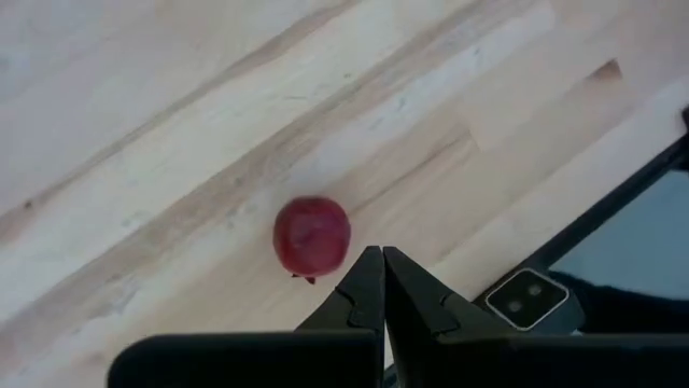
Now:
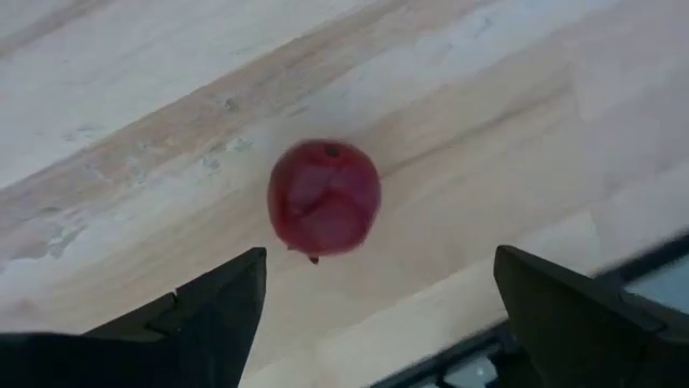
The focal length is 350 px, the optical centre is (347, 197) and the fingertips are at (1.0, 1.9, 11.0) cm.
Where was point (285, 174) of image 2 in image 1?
[284, 222]
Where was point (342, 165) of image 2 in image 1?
[320, 211]
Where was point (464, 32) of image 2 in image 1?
[389, 109]
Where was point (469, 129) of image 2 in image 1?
[406, 172]
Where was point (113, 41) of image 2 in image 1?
[155, 152]
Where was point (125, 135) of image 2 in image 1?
[166, 214]
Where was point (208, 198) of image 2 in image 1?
[229, 250]
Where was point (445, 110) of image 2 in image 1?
[386, 162]
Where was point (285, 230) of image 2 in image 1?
[289, 262]
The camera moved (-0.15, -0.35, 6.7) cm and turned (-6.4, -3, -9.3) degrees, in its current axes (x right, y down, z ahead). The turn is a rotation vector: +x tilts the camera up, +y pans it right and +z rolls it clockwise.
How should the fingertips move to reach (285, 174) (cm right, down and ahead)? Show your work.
In image 1: (284, 222)
Lens distortion: small
With the camera's turn undone = (284, 222) rotated by (6.4, 3, 9.3) degrees = (303, 174)
Disparity in x = 303 − 285 = 18 px
Pixels from centre = 303 − 347 = -44 px
Depth = (focal length × move right − pixels from centre × move ahead) ÷ disparity = (350 × (-0.15) − (-44) × 6.7) ÷ 18 = (-52.5 − (-294.8)) ÷ 18 = 242.3 ÷ 18 = 13.5 cm
Right of the camera = (x − centre x) × depth ÷ focal length = (285 − 347) × 13.5 ÷ 350 = -2.4 cm
Down from the camera = (y − centre y) × depth ÷ focal length = (174 − 197) × 13.5 ÷ 350 = -0.9 cm
From the fingertips = (right, down, depth) − fingertips = (-2.4, -0.9, 13.5) − (1.0, 1.9, 11.0) = (-3.4, -2.8, 2.5) cm
Would closing now pinch that exact spot? no
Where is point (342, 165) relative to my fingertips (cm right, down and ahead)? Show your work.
In image 1: (320, 211)
Lens distortion: small
With the camera's turn undone = (320, 211) rotated by (6.4, 3, 9.3) degrees = (340, 169)
Disparity in y = 169 − 165 = 4 px, too small to triangulate
Estimated depth ≈ 13.1 cm
Right of the camera = (x − centre x) × depth ÷ focal length = (342 − 347) × 13.1 ÷ 350 = -0.2 cm
Down from the camera = (y − centre y) × depth ÷ focal length = (165 − 197) × 13.1 ÷ 350 = -1.2 cm
From the fingertips = (right, down, depth) − fingertips = (-0.2, -1.2, 13.1) − (1.0, 1.9, 11.0) = (-1.2, -3.1, 2.1) cm
Would closing now pinch that exact spot? no
